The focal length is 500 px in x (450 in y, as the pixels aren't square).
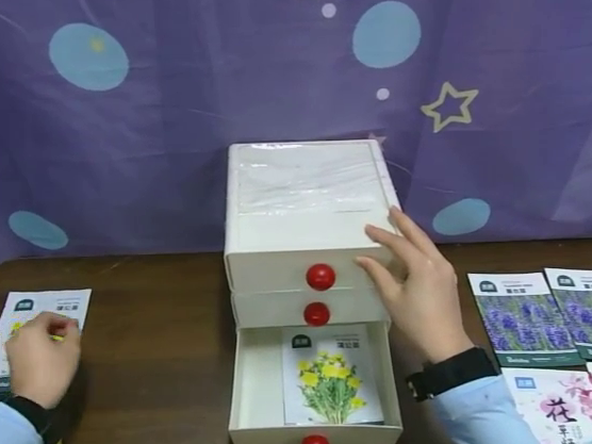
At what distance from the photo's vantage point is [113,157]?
0.611 m

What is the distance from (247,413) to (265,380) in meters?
0.049

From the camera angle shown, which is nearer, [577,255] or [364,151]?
[364,151]

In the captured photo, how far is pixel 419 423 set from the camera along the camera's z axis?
0.555 metres

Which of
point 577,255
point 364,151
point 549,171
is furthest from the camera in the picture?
point 577,255

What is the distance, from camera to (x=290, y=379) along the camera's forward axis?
0.599m

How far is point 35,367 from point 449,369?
15.53 inches

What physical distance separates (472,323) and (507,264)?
0.152m

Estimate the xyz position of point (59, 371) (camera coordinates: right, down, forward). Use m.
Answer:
(-0.234, 0.163, 0.480)

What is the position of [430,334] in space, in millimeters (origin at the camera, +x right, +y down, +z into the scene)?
(120, 111, 433)

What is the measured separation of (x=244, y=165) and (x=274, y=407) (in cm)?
32.0

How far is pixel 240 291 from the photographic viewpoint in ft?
1.746

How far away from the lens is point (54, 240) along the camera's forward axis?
763 mm

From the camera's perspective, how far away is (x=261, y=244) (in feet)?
1.615

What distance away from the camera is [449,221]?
0.743 meters

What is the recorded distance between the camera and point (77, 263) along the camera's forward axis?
793 millimetres

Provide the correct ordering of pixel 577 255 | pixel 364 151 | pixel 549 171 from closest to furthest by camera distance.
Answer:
pixel 364 151 → pixel 549 171 → pixel 577 255

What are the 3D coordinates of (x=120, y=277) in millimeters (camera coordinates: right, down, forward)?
(-269, 94, 764)

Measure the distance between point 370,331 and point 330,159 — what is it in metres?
0.255

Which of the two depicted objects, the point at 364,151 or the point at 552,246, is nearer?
the point at 364,151

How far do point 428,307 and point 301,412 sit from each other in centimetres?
23.6

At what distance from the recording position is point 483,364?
0.416 meters
